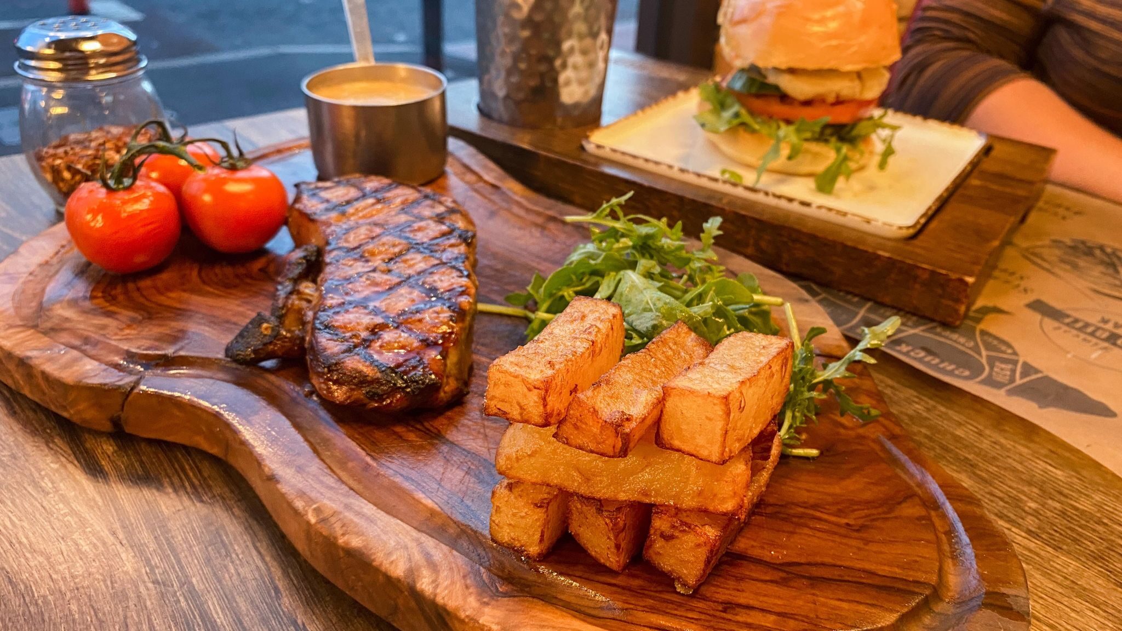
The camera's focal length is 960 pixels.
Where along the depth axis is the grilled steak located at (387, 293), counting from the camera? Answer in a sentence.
Relative to the camera, the grilled steak located at (387, 293) sits at a depth of 47.3 cm.
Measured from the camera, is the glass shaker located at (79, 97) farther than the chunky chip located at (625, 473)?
Yes.
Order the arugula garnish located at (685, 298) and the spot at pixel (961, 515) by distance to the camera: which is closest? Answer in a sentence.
Of the spot at pixel (961, 515) and the arugula garnish located at (685, 298), the one nearer the lens is the spot at pixel (961, 515).
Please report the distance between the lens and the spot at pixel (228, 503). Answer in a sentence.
The depth of the spot at pixel (228, 503) is 41.8 cm.
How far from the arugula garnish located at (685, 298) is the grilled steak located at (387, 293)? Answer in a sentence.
A straight line from the grilled steak located at (387, 293) to the arugula garnish located at (685, 298) would be 14.6 cm long.
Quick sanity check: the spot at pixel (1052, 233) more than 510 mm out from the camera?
Yes.
